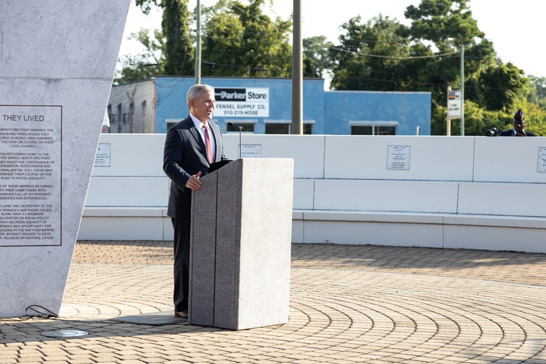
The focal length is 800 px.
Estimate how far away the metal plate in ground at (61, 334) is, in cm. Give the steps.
Endpoints: (41, 333), (88, 333)
True span ≈ 34.5 cm
Span in the image = 88 - 41 = 47 px
Distance from the camera = focal length * true span / span in the image = 800 * 34.5 / 47 = 587.2 cm
